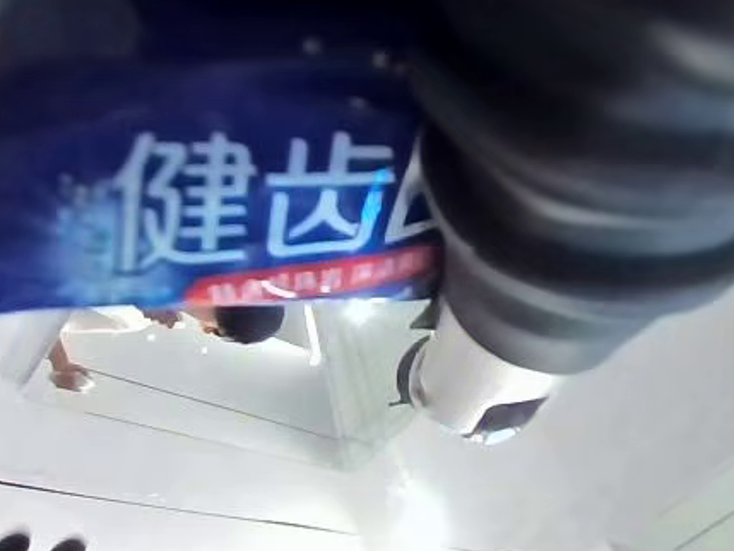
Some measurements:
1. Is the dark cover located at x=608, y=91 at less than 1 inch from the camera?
No.
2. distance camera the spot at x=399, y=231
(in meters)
Maybe 0.109 meters.
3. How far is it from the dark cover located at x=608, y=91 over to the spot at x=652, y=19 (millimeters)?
Straight line: 10 millimeters.
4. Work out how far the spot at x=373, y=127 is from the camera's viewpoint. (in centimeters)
Its depth is about 9.2 centimeters.
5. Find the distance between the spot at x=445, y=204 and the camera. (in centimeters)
About 9.1 centimeters from the camera.
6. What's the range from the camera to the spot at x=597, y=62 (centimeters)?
It's about 6.4 centimeters away.
